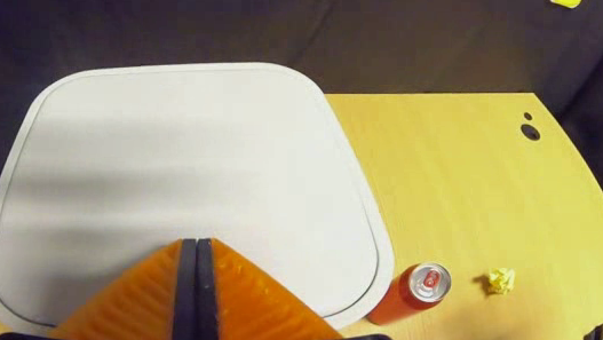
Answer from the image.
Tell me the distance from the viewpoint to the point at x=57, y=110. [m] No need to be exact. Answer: Approx. 0.21 meters
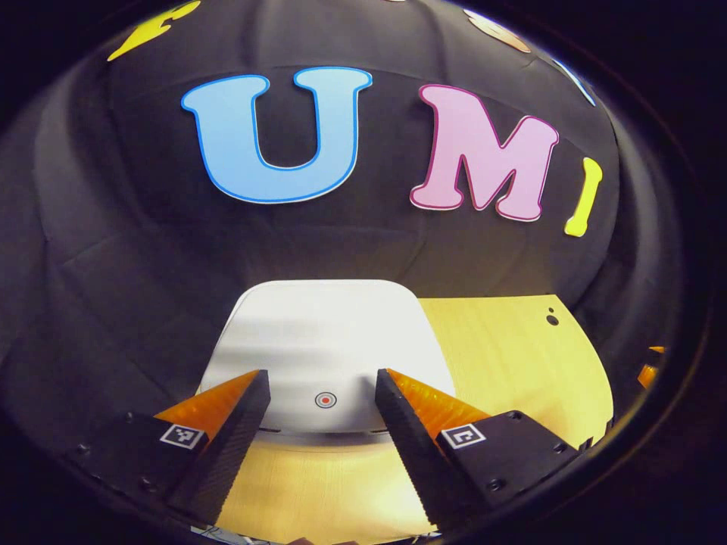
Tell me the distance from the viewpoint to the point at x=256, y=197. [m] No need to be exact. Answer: Approx. 0.41 meters
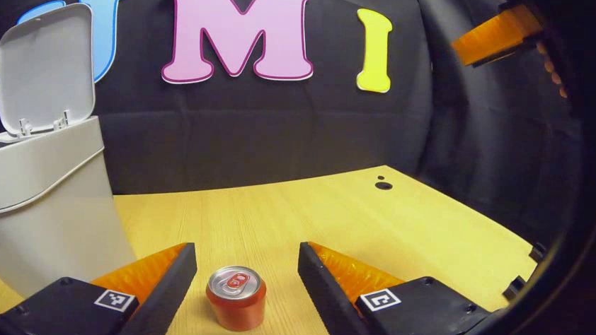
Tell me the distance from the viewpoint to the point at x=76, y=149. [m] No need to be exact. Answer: Approx. 0.14 meters
